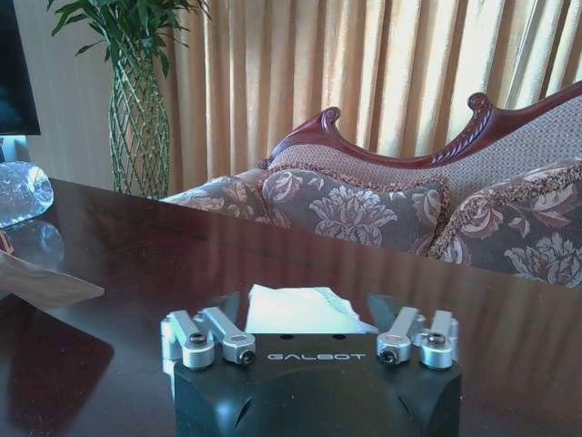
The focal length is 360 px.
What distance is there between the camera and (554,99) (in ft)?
3.970

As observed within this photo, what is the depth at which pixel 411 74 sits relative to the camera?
181.8cm

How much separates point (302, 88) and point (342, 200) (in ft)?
3.531

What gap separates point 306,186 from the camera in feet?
4.461

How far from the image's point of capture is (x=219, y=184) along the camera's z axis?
141.4cm

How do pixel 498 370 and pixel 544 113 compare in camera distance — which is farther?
pixel 544 113

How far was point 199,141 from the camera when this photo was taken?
8.260ft

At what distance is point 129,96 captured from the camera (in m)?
1.785

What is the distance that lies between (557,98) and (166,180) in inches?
71.15

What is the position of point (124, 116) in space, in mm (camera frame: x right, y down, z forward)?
(-837, -533, 1814)

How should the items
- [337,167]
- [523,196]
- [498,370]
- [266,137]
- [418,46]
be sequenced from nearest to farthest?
1. [498,370]
2. [523,196]
3. [337,167]
4. [418,46]
5. [266,137]

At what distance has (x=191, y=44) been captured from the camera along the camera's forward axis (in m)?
2.310

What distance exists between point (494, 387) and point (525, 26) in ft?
6.319

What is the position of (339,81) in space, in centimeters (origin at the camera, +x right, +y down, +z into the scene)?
(29.2, -77.9, 199.7)

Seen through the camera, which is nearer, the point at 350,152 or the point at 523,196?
the point at 523,196

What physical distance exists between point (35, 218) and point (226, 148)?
6.918ft

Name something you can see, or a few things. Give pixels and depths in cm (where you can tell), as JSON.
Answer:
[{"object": "white paper wad", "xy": [296, 310]}, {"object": "bottle", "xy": [18, 191], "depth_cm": 37.1}]

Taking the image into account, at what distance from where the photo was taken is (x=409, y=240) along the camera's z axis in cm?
123.4
